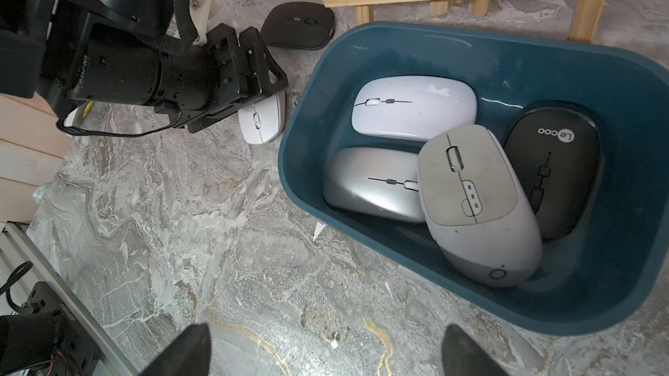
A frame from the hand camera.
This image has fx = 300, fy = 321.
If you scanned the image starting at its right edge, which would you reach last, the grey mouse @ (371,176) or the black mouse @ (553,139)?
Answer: the grey mouse
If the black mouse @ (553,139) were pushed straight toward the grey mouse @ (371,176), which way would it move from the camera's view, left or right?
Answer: left
